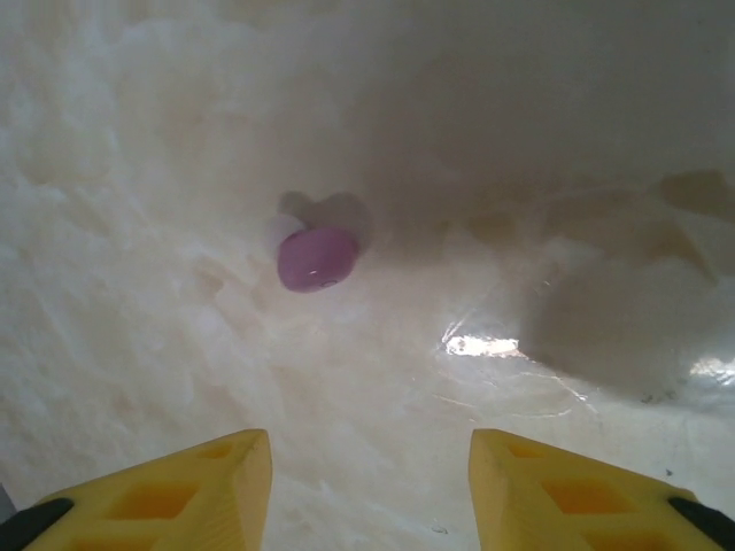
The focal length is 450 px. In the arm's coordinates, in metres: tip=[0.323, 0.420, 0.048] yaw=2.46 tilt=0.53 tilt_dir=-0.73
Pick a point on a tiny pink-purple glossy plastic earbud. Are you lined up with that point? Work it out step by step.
Tiny pink-purple glossy plastic earbud: at (317, 257)
Spot straight below the gripper: (433, 367)
Offset right in the picture ≈ -0.027 m
Offset up in the picture ≈ 0.031 m
Picture right, in the arm's axes = (cos(yaw), sin(yaw)) = (cos(2.46), sin(2.46)) = (-0.777, 0.630)
Picture up, in the arm's axes = (-sin(yaw), cos(yaw)) = (-0.630, -0.777)
Move = offset right · picture right + offset up · picture up = -0.027 · (-0.777, 0.630) + 0.031 · (-0.630, -0.777) = (0.001, -0.041) m
Goal = tip + move = (0.323, 0.420) + (0.001, -0.041) = (0.324, 0.379) m
Distance to move = √(0.001² + (-0.041)²) = 0.041 m
Lined up (within 0.02 m)? 0.041 ≥ 0.02, so no
